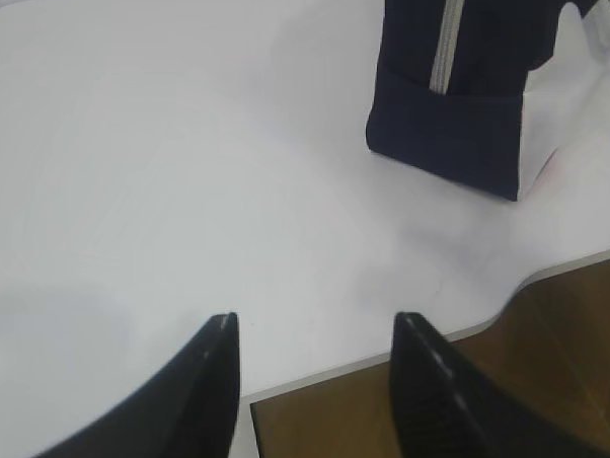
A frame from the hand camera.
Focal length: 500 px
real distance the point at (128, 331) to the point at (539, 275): 28.7 cm
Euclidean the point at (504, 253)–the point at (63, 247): 33.7 cm
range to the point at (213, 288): 36.4 cm
